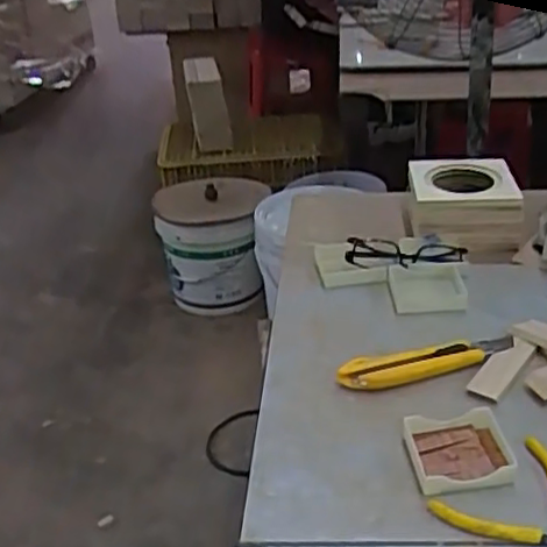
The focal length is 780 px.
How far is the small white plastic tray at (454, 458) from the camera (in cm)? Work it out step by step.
Edge pixels: (408, 456), (506, 442)
Physical span across the view ~ 7.9 cm
Apparent span = sqrt((506 - 408)**2 + (456 - 442)**2) = 99 px
Distance = focal length * physical span / apparent span = 780 * 7.9 / 99 = 62.2 cm
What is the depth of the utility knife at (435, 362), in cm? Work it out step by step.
Edge pixels: (335, 376), (509, 347)
Physical span across the view ~ 16.0 cm
Apparent span = sqrt((509 - 335)**2 + (376 - 347)**2) = 176 px
Distance = focal length * physical span / apparent span = 780 * 16.0 / 176 = 70.9 cm
